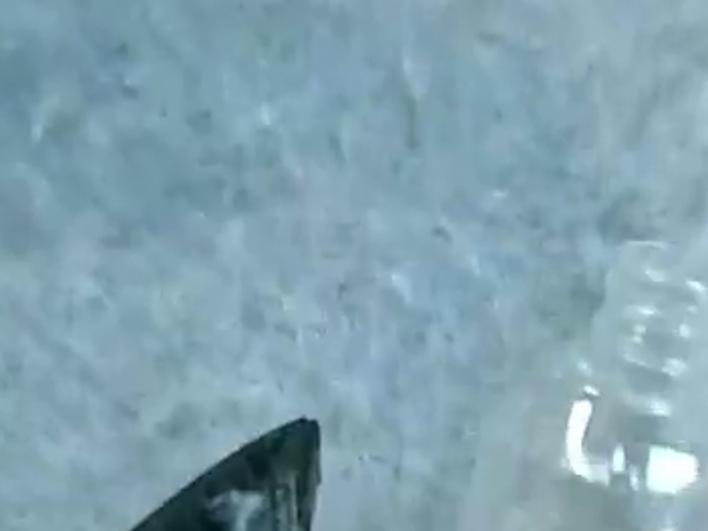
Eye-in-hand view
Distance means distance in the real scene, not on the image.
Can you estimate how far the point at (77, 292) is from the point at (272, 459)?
Around 5.5 centimetres.

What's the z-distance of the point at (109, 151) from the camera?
Roughly 14.3 centimetres.

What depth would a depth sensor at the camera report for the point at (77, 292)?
The point at (77, 292) sits about 15.1 centimetres away.

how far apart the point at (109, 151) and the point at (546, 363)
Close to 7.8 centimetres.

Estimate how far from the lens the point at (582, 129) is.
The camera is 13.6 centimetres from the point at (582, 129).

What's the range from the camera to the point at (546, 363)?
The point at (546, 363) sits about 14.9 centimetres away.

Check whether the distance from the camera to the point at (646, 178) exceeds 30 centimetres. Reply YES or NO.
NO

